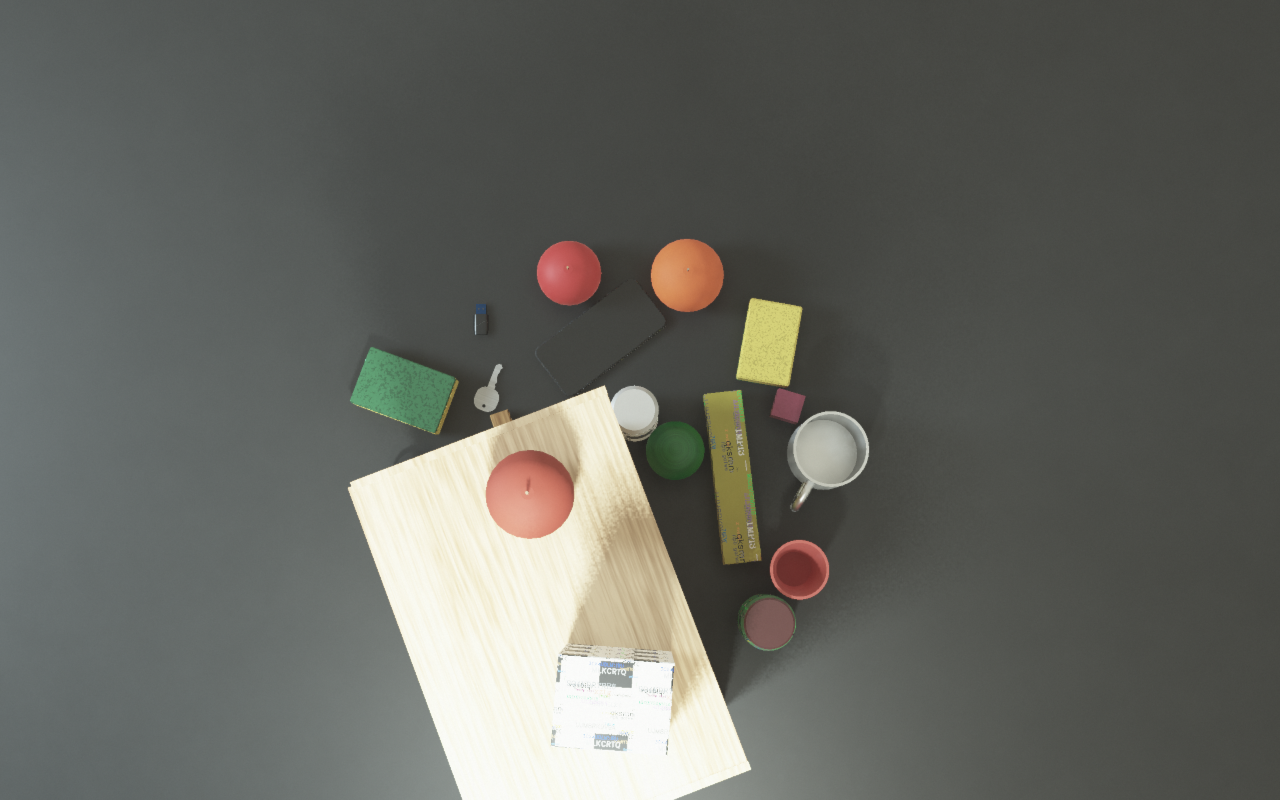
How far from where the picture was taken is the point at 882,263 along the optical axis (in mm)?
2171

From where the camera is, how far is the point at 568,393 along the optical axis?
2.15 meters

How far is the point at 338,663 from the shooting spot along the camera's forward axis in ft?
7.00

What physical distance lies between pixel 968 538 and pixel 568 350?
0.51 meters

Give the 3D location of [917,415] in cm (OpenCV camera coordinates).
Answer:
(32.1, 1.8, 215.6)

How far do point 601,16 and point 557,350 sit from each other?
399 millimetres

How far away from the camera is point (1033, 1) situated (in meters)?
2.20

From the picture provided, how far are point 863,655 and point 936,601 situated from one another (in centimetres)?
10.4

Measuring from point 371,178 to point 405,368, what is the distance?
0.23 metres

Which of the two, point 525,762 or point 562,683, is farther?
point 525,762

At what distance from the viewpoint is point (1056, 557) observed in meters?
2.14

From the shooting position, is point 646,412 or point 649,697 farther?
point 646,412

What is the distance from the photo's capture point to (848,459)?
7.047ft

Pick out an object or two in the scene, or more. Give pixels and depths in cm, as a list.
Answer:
- sponge (769, 343): 213.0 cm
- can (635, 412): 202.3 cm

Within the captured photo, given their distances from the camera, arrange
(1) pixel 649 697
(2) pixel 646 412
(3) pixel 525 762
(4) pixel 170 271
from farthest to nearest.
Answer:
(4) pixel 170 271
(2) pixel 646 412
(3) pixel 525 762
(1) pixel 649 697

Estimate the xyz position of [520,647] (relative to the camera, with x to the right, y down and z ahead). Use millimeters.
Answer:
(-99, 205, 1548)

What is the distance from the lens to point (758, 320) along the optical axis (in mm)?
2132

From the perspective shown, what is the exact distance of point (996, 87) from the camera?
2187 millimetres
